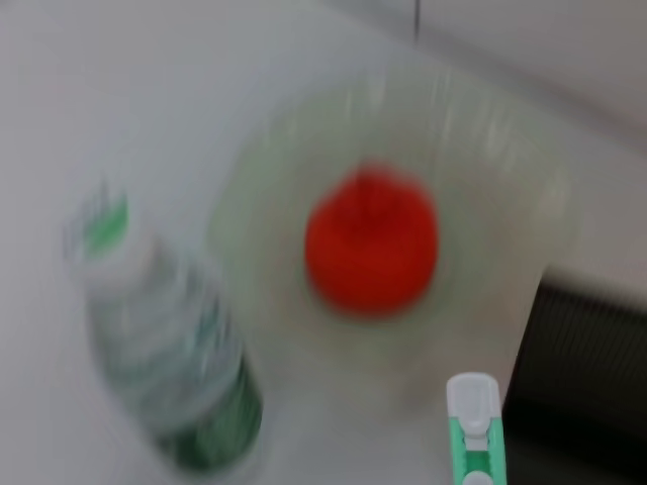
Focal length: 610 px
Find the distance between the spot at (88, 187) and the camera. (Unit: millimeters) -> 529 mm
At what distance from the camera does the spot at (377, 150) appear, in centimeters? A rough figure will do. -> 45 cm
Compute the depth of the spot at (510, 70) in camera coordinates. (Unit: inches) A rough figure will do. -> 19 in
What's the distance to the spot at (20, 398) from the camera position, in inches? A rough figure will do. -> 16 in
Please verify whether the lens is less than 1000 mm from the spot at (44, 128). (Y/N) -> Y
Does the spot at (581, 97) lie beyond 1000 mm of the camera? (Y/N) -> N
